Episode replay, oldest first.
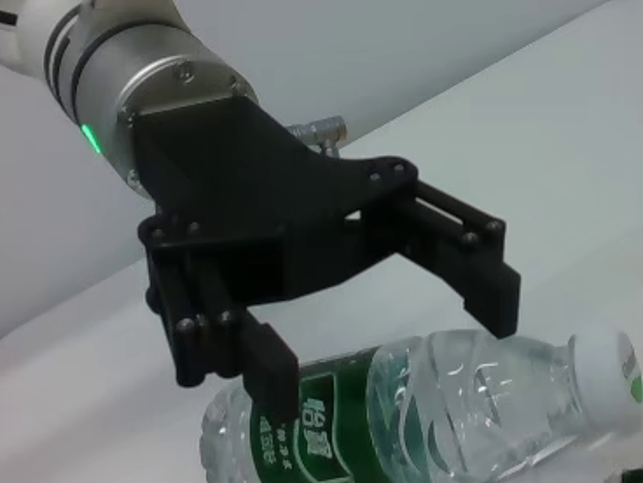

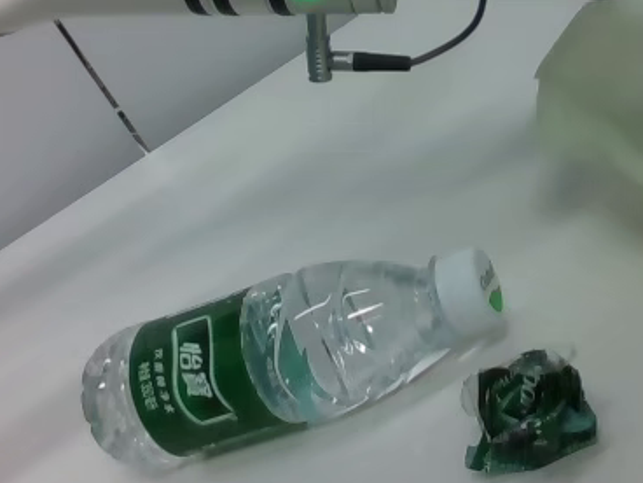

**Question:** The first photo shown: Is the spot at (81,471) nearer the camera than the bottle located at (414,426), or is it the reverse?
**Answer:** The bottle located at (414,426).

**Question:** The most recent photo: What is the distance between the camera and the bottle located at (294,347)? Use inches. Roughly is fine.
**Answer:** 16 inches.

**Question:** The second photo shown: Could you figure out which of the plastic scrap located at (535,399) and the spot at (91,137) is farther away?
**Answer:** The spot at (91,137).

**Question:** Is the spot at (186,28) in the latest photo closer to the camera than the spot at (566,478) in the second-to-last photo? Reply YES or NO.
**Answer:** NO.

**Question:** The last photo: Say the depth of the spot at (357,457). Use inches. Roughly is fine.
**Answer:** 16 inches.

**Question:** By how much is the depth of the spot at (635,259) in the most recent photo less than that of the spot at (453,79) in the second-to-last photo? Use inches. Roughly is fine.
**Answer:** 19 inches.

